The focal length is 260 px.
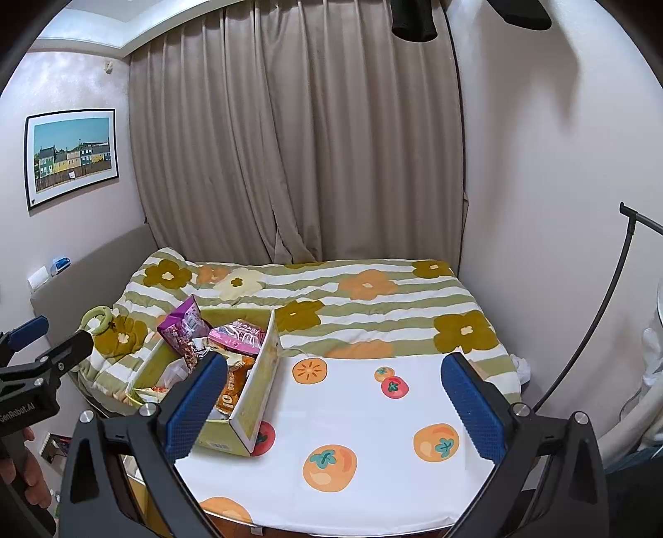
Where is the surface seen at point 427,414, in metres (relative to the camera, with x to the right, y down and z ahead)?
(0.188, 0.260, 0.428)

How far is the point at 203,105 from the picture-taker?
115.4cm

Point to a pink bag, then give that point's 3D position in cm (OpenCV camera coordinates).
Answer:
(238,337), at (-19.1, 11.4, 48.9)

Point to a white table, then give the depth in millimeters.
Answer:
(365,418), 438 millimeters

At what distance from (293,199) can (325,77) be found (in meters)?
0.79

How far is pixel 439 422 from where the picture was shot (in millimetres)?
405

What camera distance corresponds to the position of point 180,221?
4.940ft

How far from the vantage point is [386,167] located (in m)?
1.38

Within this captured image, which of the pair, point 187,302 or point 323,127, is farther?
point 323,127

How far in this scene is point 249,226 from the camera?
1.56 meters

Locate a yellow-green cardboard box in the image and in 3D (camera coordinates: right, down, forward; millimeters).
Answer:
[257, 397], at (-134, 208, 410)

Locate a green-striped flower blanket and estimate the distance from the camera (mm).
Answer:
(373,298), 1172 mm

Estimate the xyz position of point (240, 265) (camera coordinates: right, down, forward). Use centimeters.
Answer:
(-60.7, -11.4, 160.1)

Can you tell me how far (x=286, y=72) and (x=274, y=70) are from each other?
0.249 ft

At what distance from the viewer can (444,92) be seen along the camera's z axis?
1.07m

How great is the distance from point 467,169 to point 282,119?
1.12 metres

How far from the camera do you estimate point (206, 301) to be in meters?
1.21

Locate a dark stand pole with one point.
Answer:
(594, 323)

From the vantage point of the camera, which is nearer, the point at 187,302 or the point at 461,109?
the point at 187,302

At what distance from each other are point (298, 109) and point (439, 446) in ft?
5.21

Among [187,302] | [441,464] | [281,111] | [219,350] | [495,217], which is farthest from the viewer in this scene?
[281,111]

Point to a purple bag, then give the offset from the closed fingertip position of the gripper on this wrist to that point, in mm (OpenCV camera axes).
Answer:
(182, 327), offset (-332, 64, 360)

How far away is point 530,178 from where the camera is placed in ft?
2.34
